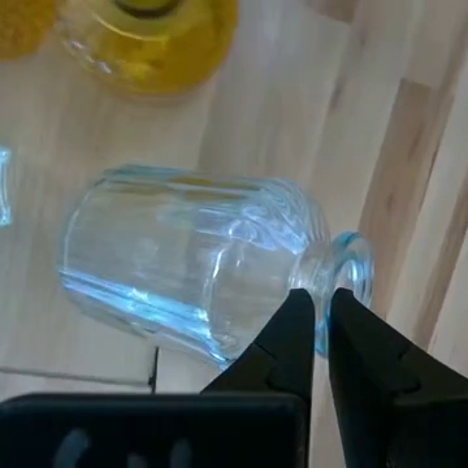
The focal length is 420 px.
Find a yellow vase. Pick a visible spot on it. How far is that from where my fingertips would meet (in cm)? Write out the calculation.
Where the fingertips would meet: at (323, 311), depth ~ 11.0 cm
Yellow vase: at (150, 43), depth ~ 19.5 cm
Forward = object depth - fingertip depth = 19.5 - 11.0 = 8.5 cm
Right of the fingertips ~ -7.3 cm
Down from the fingertips ~ -11.0 cm
Distance = sqrt(forward**2 + right**2 + down**2) = sqrt(8.5**2 + (-7.3)**2 + (-11.0)**2) = 15.7 cm
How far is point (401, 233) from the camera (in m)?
0.301
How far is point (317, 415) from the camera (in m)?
0.316
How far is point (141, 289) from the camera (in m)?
0.174
